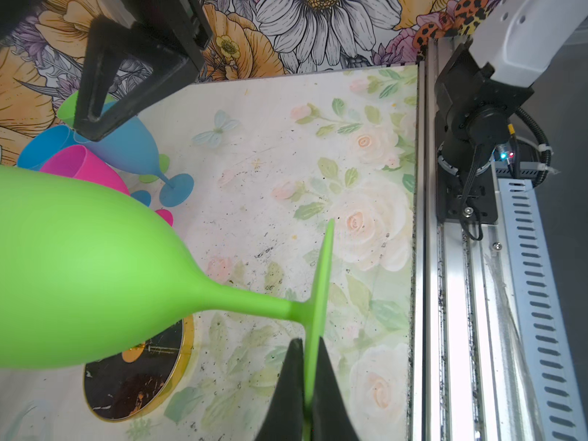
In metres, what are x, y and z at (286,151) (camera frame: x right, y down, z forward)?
(-0.015, -0.124, 0.476)

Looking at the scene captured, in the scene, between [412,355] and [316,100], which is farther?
[316,100]

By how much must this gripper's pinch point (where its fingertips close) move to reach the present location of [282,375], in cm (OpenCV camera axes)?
(-0.8, -0.5, -1.9)

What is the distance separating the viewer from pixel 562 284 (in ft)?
0.863

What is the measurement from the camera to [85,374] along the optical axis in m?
0.362

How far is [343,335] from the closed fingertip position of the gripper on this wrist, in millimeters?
235

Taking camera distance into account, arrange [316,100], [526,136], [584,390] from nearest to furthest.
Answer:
1. [584,390]
2. [526,136]
3. [316,100]

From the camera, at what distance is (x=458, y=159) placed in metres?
0.327

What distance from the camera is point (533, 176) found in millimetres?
323

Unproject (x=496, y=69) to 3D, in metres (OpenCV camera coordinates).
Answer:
(0.188, -0.131, 0.215)

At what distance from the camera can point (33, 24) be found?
50.7 cm

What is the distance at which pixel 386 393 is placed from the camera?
271 mm

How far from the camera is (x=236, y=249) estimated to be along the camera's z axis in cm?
40.8

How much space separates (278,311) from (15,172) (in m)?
0.106

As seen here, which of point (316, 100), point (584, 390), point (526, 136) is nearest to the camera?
point (584, 390)

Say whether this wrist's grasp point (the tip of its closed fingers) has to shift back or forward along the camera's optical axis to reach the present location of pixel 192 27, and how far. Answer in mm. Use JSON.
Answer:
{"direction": "forward", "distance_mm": 61}

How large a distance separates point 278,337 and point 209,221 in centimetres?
22.9

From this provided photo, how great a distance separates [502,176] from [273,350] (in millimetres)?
390

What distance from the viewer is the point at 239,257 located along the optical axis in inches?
15.71

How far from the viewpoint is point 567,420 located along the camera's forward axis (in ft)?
0.727

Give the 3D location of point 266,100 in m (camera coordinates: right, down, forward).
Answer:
(-0.061, -0.257, 0.565)

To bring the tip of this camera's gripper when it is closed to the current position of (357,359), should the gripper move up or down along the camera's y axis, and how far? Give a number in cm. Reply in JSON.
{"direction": "down", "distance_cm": 10.4}

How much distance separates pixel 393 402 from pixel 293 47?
68.4 cm

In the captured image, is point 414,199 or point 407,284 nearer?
point 407,284

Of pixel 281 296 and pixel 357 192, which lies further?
pixel 357 192

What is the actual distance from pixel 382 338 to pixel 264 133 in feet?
1.343

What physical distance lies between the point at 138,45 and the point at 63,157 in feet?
1.008
